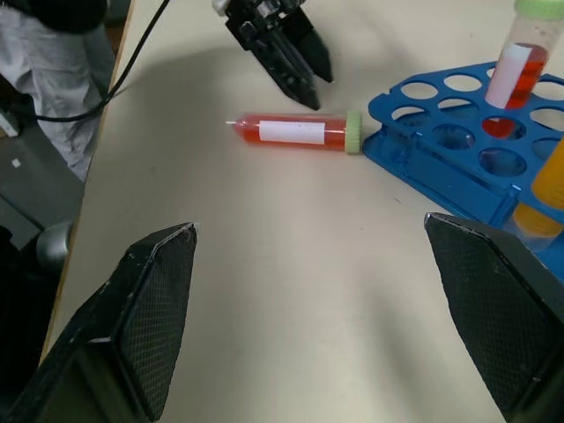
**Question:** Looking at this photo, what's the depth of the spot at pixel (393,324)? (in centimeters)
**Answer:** 19.6

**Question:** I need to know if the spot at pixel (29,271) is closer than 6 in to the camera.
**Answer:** No.

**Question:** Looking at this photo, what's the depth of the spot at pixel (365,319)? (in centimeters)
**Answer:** 20.0

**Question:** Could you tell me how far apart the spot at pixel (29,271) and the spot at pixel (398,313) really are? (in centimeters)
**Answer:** 38.1

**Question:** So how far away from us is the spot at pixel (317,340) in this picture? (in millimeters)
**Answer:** 195

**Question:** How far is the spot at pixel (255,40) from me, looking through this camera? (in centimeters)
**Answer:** 30.9

